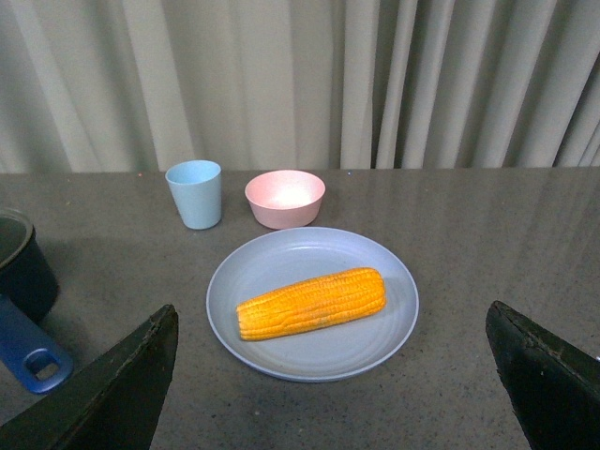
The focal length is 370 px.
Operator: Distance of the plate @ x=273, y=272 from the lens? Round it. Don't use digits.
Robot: Forty-six centimetres.
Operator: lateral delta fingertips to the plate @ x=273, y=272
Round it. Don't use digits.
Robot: Left: four centimetres.
